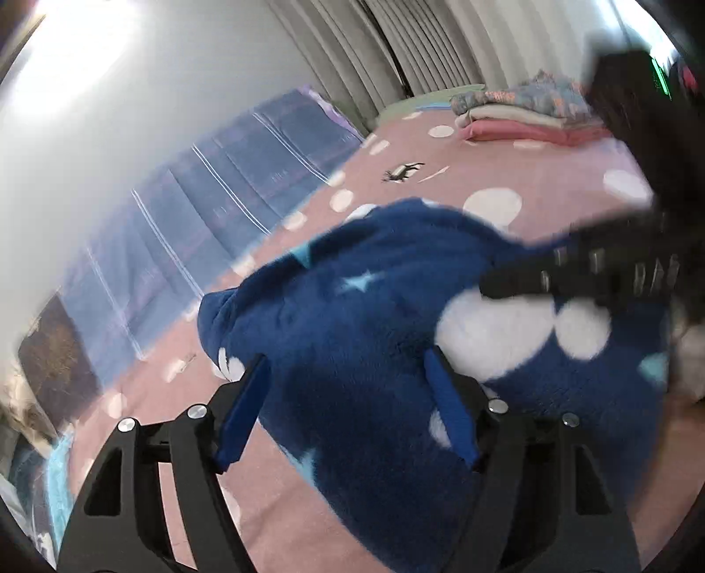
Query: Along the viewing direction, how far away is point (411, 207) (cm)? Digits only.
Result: 19.6
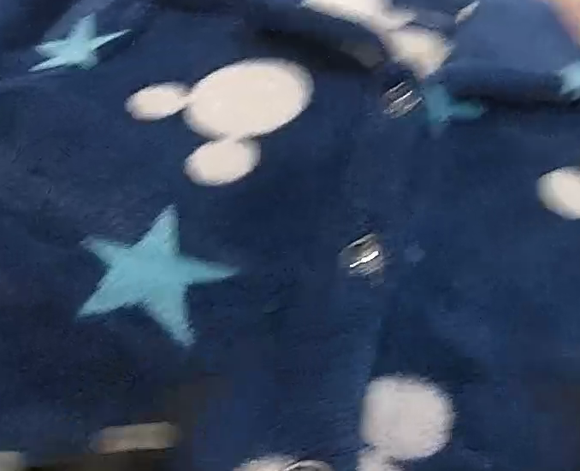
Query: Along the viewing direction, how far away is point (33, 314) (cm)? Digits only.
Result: 15.5
